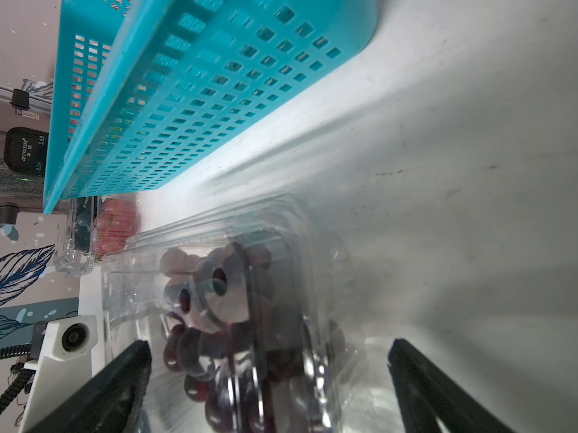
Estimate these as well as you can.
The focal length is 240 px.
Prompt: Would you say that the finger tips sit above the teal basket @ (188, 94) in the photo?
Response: no

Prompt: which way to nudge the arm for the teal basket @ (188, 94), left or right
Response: left

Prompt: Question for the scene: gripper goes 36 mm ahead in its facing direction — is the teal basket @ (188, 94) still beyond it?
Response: yes

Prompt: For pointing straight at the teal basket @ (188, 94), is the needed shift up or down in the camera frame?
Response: up

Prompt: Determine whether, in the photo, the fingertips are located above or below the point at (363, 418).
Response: above

